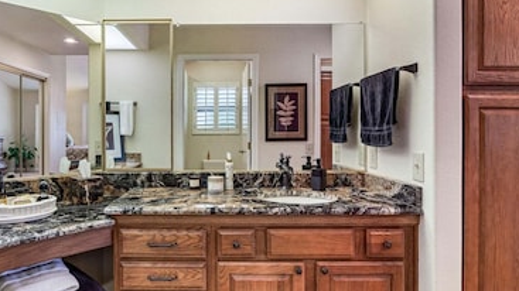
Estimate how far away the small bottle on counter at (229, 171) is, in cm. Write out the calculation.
Edge pixels: (229, 152), (229, 191)
Real span ≈ 26.2 cm
Span in pixels = 191 − 152 = 39 px
Focal length ≈ 380 px
Depth = focal length × real span ÷ span in pixels = 380 × 26.2 ÷ 39 = 255.3 cm
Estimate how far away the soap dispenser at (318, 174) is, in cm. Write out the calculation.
Edge pixels: (318, 157), (317, 191)
Real span ≈ 21.8 cm
Span in pixels = √((318 − 317)² + (191 − 157)²) = 34 px
Depth = focal length × real span ÷ span in pixels = 380 × 21.8 ÷ 34 = 243.6 cm
